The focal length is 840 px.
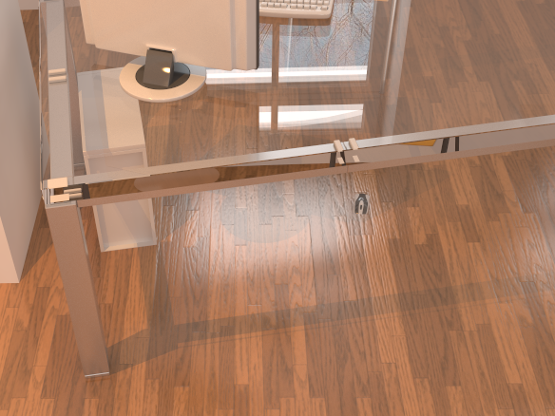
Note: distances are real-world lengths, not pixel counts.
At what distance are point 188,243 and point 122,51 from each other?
2.70ft

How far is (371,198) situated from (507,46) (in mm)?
833

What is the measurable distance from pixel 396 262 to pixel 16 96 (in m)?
1.41

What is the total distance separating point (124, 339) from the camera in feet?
8.57

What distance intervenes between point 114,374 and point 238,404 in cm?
39

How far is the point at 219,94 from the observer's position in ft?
7.58

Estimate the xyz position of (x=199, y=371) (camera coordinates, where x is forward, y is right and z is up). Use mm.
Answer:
(2525, -237, -497)

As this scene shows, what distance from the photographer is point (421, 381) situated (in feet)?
8.26

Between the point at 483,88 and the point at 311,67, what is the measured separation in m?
0.47

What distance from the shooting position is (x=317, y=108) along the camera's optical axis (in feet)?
7.42

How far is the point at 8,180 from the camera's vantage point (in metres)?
2.69

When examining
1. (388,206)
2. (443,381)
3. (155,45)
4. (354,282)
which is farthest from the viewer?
(388,206)

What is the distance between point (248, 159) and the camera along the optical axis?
210 centimetres

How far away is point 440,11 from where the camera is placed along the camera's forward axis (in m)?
2.65

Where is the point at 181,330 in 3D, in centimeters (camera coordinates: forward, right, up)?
(264, -31, -39)

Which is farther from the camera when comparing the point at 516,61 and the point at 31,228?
the point at 31,228

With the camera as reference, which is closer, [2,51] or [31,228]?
[2,51]

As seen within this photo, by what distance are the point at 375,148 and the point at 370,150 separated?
0.6 inches

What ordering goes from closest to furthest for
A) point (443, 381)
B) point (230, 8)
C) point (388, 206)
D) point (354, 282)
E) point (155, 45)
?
point (230, 8)
point (155, 45)
point (443, 381)
point (354, 282)
point (388, 206)

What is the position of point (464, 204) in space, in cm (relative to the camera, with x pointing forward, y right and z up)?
(312, 67, 1)

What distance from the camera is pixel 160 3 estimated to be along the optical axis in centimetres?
222

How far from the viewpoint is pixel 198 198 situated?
123 inches

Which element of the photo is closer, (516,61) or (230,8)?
(230,8)
